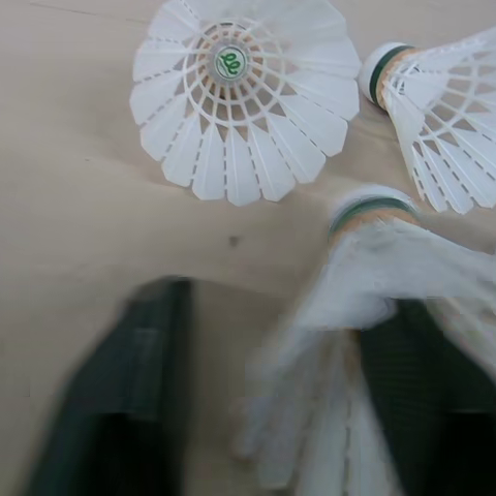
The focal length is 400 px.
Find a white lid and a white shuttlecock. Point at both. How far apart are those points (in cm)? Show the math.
White lid: at (369, 66), depth ≈ 17.2 cm
White shuttlecock: at (245, 93), depth ≈ 13.1 cm
Offset in the image plane ≈ 6.2 cm
Depth offset = 17.2 - 13.1 = 4.1 cm
Total distance = √(offset in the image plane² + depth offset²) = √(6.2² + 4.1²) = 7.4 cm
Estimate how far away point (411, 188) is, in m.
0.142
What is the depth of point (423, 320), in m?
0.073
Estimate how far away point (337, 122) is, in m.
0.133
